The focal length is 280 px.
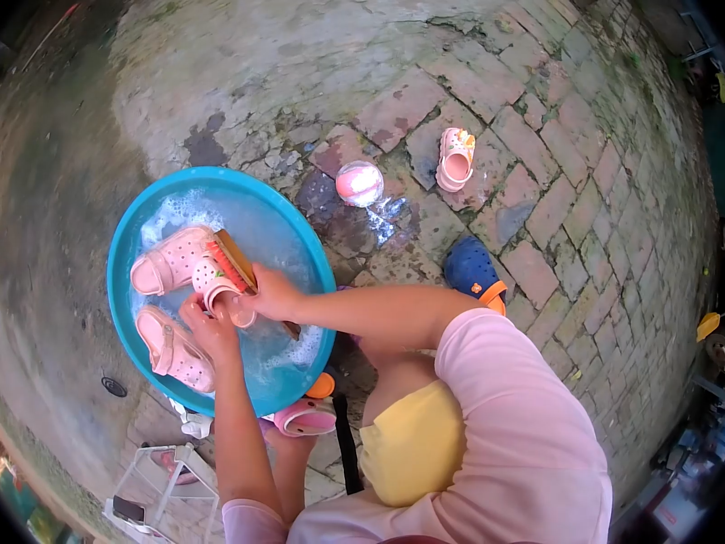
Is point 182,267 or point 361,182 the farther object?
point 361,182

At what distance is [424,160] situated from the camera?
0.558m

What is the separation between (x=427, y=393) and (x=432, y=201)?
0.458 metres

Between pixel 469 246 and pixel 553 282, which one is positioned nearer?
pixel 469 246

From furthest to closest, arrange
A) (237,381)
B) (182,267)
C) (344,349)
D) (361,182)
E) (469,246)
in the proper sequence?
(344,349)
(469,246)
(361,182)
(182,267)
(237,381)

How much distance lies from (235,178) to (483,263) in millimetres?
502

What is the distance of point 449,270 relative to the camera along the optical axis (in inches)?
22.94

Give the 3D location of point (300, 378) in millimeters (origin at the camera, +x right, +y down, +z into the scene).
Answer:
(-112, 193, 470)

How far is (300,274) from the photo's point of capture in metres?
0.447

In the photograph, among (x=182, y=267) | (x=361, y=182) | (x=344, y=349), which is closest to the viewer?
(x=182, y=267)

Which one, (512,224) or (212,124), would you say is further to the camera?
(512,224)

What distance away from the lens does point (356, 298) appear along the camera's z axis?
0.347 metres

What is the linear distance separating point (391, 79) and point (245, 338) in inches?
24.77

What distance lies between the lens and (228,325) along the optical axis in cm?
38.7

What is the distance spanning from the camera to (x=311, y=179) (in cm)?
54.9

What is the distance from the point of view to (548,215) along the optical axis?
24.14 inches

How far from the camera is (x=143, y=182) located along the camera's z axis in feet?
1.593

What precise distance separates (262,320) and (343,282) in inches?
7.92

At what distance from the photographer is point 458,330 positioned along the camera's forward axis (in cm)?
25.0

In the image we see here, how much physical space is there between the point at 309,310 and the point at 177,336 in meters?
0.292

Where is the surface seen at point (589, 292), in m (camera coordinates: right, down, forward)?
(0.731, 0.072, 0.674)

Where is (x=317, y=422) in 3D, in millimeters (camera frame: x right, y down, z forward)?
(-108, 362, 593)

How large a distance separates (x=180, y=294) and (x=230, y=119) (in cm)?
38.8
